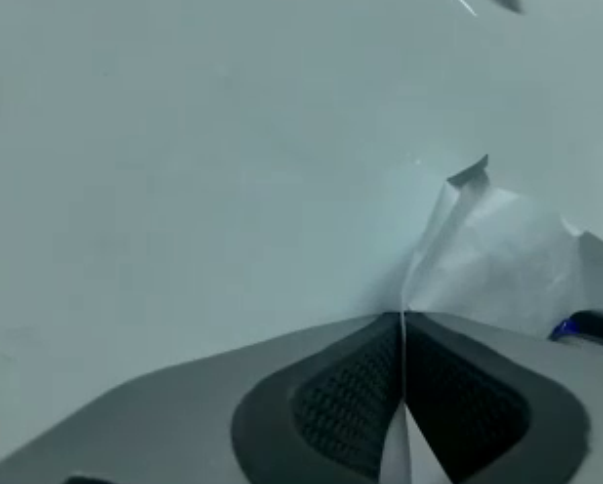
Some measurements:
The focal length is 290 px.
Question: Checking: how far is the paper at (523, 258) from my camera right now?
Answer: 11.7 centimetres

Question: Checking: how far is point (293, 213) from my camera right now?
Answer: 9.3 centimetres

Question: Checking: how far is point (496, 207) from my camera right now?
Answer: 11.4 centimetres

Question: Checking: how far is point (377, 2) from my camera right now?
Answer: 8.9 centimetres

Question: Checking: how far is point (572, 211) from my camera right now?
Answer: 14.8 centimetres

